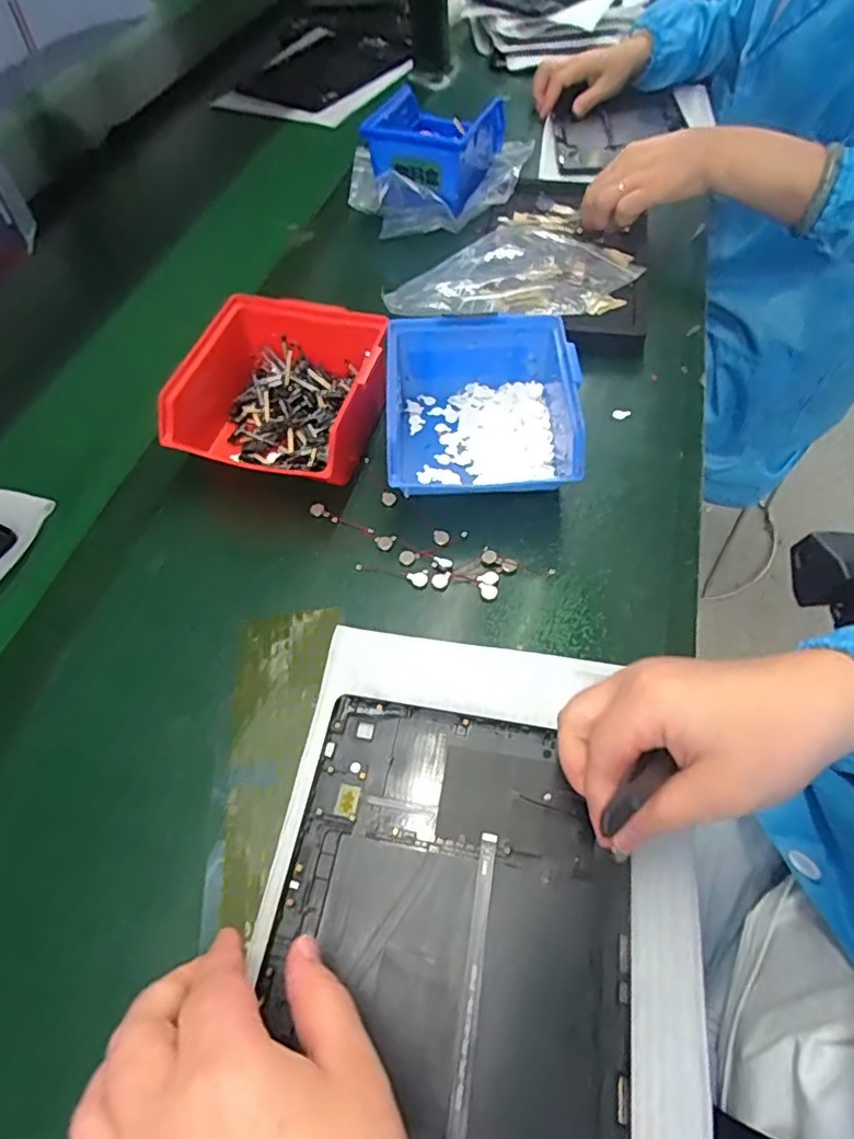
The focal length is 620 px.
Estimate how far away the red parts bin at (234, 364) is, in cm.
43.6
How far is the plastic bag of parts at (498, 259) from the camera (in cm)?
55.5
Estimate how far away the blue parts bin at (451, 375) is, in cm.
42.5
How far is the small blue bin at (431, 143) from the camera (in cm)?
64.1
